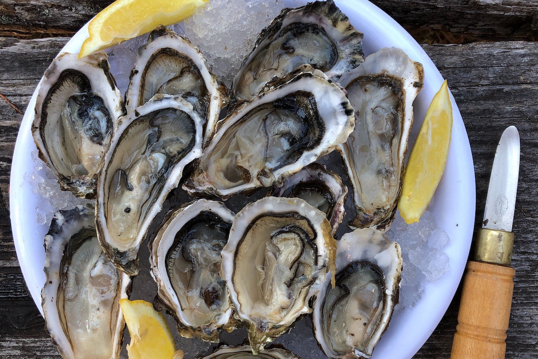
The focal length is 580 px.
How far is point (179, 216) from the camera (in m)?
0.322
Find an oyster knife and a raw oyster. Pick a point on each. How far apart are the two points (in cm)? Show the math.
Oyster knife: pixel (503, 183), depth ≈ 34.2 cm
Raw oyster: pixel (379, 133), depth ≈ 34.7 cm
Gap across the image ≈ 7.8 cm
Depth gap = 34.7 - 34.2 = 0.5 cm
Straight-line distance = √(gap across the image² + depth gap²) = √(7.8² + 0.5²) = 7.8 cm
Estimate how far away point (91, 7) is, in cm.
37.9
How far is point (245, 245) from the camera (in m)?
0.325
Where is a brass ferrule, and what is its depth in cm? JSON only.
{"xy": [494, 246], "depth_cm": 33.5}
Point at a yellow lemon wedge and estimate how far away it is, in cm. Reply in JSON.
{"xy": [427, 158], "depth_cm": 31.8}
